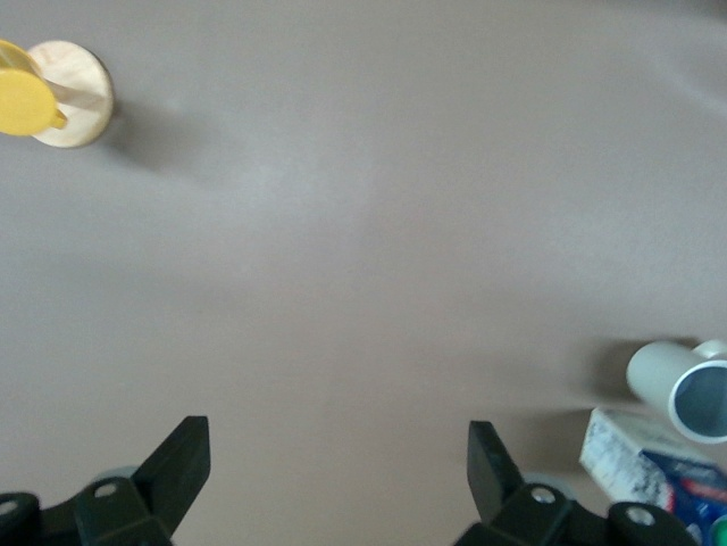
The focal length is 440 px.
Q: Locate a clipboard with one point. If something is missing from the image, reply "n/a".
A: n/a
